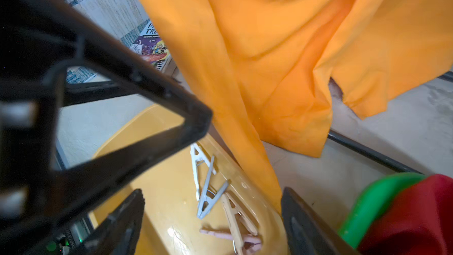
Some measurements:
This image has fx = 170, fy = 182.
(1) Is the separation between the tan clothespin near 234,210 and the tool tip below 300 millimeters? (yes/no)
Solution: yes
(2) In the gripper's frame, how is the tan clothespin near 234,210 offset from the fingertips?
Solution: right: 28 millimeters, down: 136 millimeters, forward: 83 millimeters
